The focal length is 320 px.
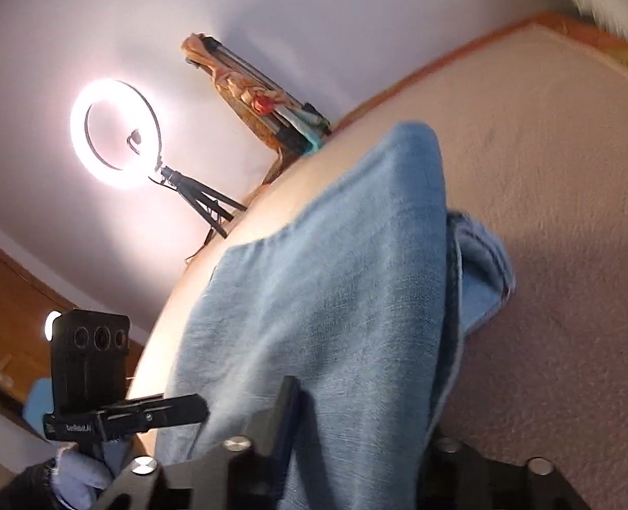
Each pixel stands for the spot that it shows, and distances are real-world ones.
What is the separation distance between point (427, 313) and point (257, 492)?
0.07 metres

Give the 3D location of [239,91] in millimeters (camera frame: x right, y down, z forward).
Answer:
(-130, -284, 484)

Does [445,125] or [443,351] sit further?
[445,125]

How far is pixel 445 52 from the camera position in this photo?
42.4 centimetres

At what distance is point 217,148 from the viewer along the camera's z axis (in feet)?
2.31

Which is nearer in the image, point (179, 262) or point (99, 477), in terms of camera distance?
point (99, 477)

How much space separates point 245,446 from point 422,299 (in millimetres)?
68

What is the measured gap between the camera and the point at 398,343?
0.291 ft

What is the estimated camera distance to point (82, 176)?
0.75 meters

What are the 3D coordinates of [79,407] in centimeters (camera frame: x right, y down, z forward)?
(-13.0, 7.5, 12.1)

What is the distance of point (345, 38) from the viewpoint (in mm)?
460

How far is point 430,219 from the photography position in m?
0.11

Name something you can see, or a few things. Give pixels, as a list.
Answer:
- ring light (115, 134)

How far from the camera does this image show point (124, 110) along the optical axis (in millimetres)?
511

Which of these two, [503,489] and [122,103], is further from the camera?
[122,103]

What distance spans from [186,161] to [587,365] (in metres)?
0.85

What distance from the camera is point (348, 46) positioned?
0.47m

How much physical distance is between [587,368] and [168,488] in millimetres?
140
